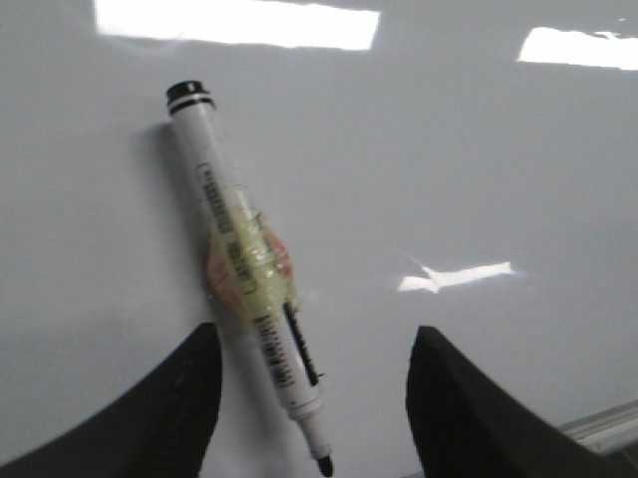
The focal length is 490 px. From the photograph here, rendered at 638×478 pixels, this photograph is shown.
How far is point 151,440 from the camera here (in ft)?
0.221

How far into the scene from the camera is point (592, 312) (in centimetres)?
27.7

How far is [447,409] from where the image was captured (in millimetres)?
89

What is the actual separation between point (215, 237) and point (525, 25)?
0.726 feet

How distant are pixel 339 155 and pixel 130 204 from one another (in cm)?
9.1

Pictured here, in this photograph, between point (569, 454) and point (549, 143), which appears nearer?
point (569, 454)

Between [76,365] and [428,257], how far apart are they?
15.3cm

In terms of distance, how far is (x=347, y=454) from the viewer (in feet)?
0.663

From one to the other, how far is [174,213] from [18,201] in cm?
5.0

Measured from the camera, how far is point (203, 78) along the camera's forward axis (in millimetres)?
199

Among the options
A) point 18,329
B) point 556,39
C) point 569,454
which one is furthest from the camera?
point 556,39

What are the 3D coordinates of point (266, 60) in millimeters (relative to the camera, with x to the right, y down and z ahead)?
(-23, -68, 212)

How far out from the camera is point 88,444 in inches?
2.58

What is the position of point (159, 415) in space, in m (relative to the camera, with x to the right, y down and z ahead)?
(-0.024, 0.029, 0.074)

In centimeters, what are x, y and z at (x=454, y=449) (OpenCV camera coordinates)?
(2.3, 4.0, 8.6)

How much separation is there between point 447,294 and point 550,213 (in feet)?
0.280

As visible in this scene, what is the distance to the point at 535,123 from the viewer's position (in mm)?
277

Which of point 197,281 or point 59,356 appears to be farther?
point 197,281

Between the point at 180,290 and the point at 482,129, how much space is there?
174 mm

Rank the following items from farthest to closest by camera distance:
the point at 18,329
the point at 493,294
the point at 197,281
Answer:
1. the point at 493,294
2. the point at 197,281
3. the point at 18,329

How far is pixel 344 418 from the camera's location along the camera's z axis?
0.671 feet

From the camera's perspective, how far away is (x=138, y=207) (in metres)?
0.181

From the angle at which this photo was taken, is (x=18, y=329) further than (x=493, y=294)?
No
